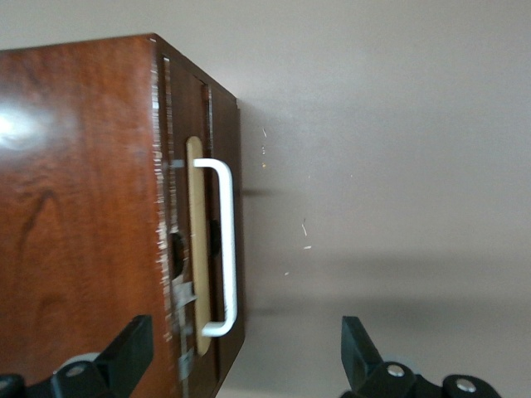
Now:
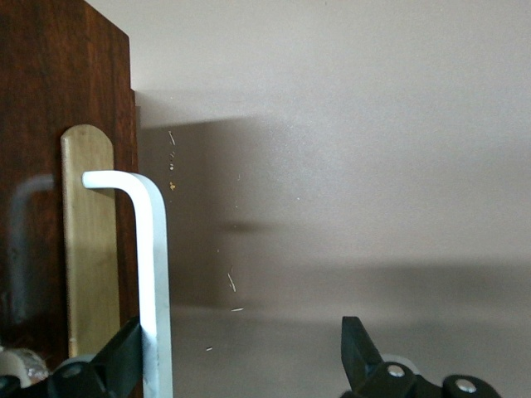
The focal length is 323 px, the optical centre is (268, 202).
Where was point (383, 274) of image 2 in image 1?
[404, 223]
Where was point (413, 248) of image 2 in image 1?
[423, 207]
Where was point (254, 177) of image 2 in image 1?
[322, 161]
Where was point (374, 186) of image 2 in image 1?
[401, 169]
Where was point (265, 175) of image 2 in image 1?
[330, 160]
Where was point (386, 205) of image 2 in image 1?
[407, 181]
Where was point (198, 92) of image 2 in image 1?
[284, 102]
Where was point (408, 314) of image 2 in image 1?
[418, 248]
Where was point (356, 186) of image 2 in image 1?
[389, 168]
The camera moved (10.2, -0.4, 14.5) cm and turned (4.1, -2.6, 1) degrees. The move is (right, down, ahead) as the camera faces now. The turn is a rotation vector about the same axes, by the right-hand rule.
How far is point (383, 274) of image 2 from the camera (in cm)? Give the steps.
In image 1: (404, 223)
Lens distortion: small
With the camera's turn undone = (404, 223) rotated by (-4.1, 2.6, -1) degrees = (423, 244)
Disparity in x = 423 - 383 = 40 px
Pixels from centre = 423 - 268 = 155 px
Depth = (focal length * move right - pixels from centre * move ahead) / disparity = (323 * 10.2 - 155 * 14.5) / 40 = (3294.6 - 2247.5) / 40 = 1047.1 / 40 = 26.2 cm
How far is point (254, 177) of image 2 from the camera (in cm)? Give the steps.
In image 1: (322, 161)
Lens distortion: small
With the camera's turn undone = (322, 161) rotated by (-4.1, 2.6, -1) degrees = (336, 183)
Disparity in x = 336 - 254 = 82 px
Pixels from centre = 336 - 268 = 68 px
Depth = (focal length * move right - pixels from centre * move ahead) / disparity = (323 * 10.2 - 68 * 14.5) / 82 = (3294.6 - 986) / 82 = 2308.6 / 82 = 28.2 cm
